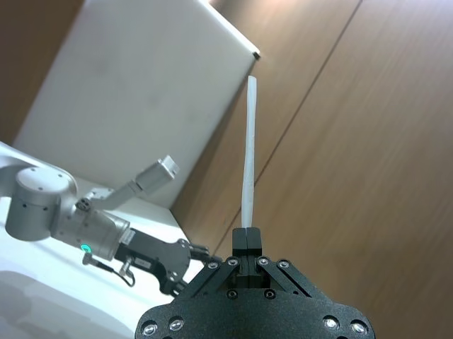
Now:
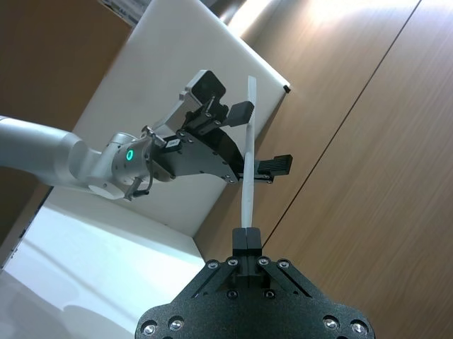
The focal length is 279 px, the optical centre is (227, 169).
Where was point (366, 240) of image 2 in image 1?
[332, 199]
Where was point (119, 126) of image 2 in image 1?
[84, 99]
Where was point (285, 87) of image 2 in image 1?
[255, 54]
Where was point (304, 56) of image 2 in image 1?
[271, 22]
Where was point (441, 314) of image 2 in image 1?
[394, 257]
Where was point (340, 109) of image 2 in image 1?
[307, 75]
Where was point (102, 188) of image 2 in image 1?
moved
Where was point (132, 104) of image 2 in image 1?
[96, 75]
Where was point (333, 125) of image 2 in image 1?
[301, 91]
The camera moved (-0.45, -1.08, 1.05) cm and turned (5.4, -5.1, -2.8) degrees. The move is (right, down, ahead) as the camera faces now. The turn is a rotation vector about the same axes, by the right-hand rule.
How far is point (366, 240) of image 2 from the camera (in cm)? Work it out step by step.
In image 1: (332, 199)
Lens distortion: small
Corrected for the turn = (332, 199) rotated by (-5.4, 5.1, 2.8) degrees = (361, 234)
Shift in y = 234 - 240 = -6 px, too small to triangulate
Depth by eye ~ 51.7 cm
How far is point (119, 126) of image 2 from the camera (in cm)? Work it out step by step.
In image 1: (84, 99)
Lens distortion: small
Corrected for the turn = (84, 99) rotated by (-5.4, 5.1, 2.8) degrees = (119, 123)
Shift in y = 123 - 126 = -3 px, too small to triangulate
Depth by eye ~ 81.3 cm
